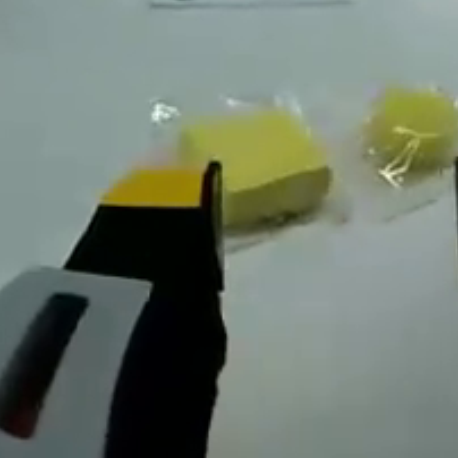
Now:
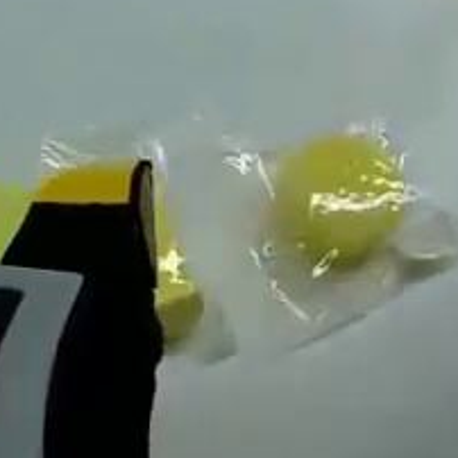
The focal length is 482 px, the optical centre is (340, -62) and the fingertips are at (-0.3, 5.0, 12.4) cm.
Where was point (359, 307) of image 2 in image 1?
[433, 194]
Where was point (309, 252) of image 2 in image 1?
[397, 154]
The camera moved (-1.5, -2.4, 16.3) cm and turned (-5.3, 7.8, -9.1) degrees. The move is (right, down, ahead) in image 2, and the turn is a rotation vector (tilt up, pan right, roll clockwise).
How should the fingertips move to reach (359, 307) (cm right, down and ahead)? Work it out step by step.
In image 1: (433, 194)
Lens distortion: too large to triangulate
Depth ~ 21.0 cm
Right of the camera ~ 1.0 cm
Down from the camera ~ 20.5 cm
From the fingertips = (right, down, depth) - fingertips = (1.0, 20.5, 21.0) - (-0.3, 5.0, 12.4) = (1.3, 15.5, 8.6) cm
Between the fingers? no
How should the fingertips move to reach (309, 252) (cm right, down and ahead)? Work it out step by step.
In image 1: (397, 154)
Lens distortion: too large to triangulate
Depth ~ 22.4 cm
Right of the camera ~ -1.7 cm
Down from the camera ~ 17.3 cm
From the fingertips = (right, down, depth) - fingertips = (-1.7, 17.3, 22.4) - (-0.3, 5.0, 12.4) = (-1.4, 12.3, 10.0) cm
Between the fingers? no
